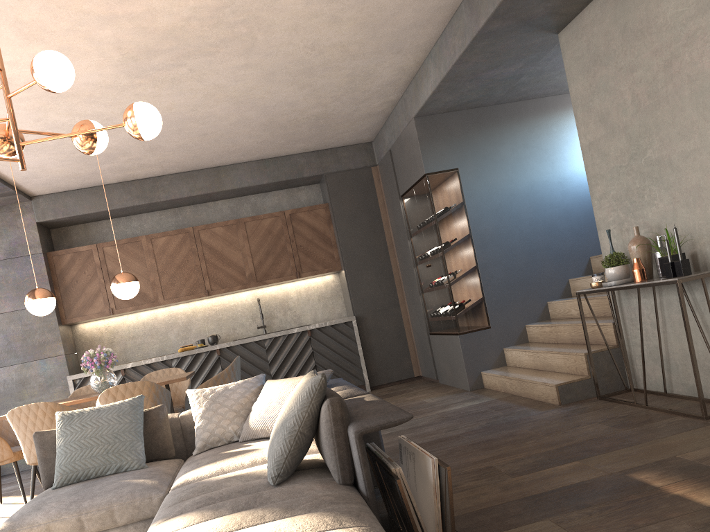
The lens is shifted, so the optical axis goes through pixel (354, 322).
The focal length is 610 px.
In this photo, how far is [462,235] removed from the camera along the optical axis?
6.08m

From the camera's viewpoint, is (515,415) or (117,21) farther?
(515,415)

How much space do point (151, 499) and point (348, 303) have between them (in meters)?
4.98

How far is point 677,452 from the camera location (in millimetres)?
3025

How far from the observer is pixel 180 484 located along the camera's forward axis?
3.09 meters

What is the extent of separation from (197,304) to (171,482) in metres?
4.74

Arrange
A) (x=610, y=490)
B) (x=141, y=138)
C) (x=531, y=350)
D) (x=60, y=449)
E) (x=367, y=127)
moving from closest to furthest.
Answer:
1. (x=610, y=490)
2. (x=141, y=138)
3. (x=60, y=449)
4. (x=531, y=350)
5. (x=367, y=127)

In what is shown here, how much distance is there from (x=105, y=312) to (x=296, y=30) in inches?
171

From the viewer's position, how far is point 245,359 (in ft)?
23.9

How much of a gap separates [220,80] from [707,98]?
11.4 feet

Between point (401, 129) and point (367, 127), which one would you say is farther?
point (367, 127)

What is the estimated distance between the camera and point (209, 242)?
7.48 m

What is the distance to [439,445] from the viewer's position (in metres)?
4.17

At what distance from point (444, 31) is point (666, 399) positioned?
3.23 m

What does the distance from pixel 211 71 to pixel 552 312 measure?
12.7 ft

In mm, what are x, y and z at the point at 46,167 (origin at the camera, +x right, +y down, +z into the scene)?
(-3090, -1554, 6140)

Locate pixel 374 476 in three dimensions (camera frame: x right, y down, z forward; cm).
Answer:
(10, 75, 297)

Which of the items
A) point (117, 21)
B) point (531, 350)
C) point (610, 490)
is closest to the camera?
point (610, 490)

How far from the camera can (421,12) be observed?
4.49 meters

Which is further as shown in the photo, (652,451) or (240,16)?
(240,16)

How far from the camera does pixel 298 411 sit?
2556mm

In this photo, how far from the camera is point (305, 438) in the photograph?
2568 millimetres

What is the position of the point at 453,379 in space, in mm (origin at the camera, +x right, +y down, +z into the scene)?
(1044, 616, 6517)
